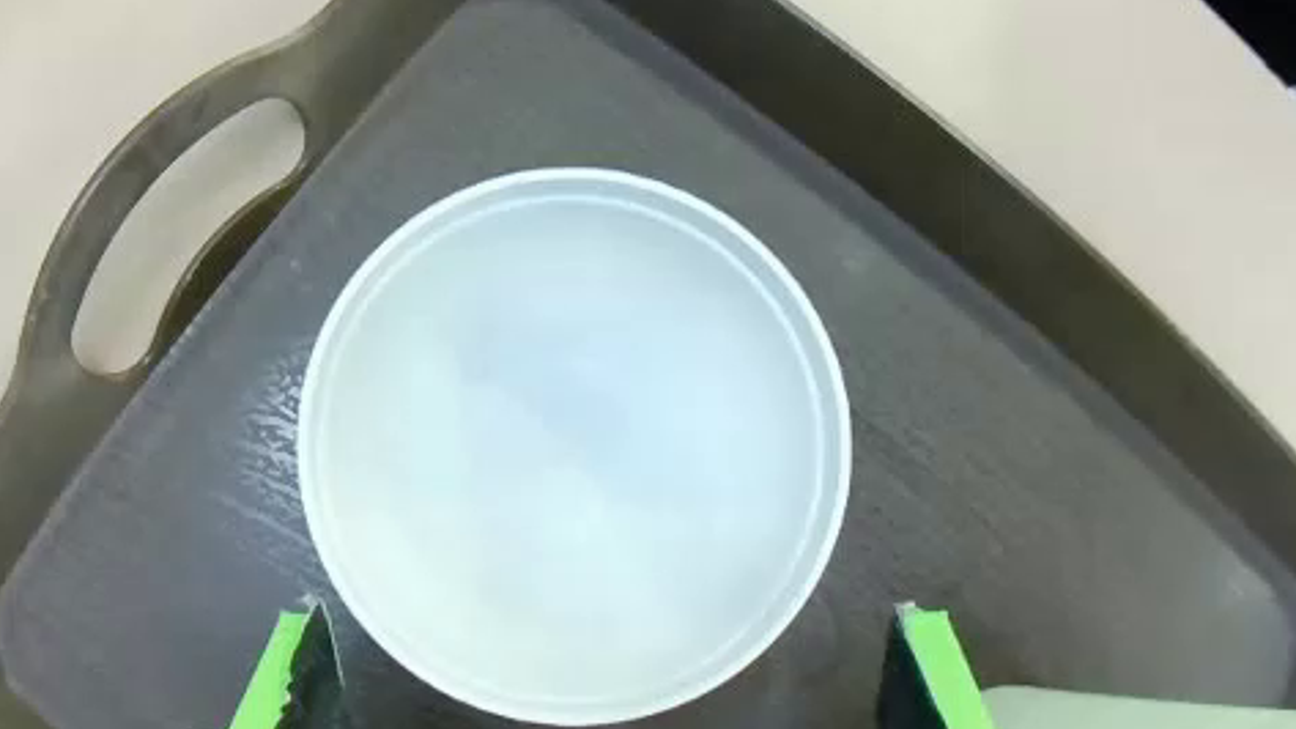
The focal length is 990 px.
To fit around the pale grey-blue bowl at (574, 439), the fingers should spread 11.4 centimetres.
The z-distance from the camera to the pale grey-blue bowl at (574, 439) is 24.3 centimetres.
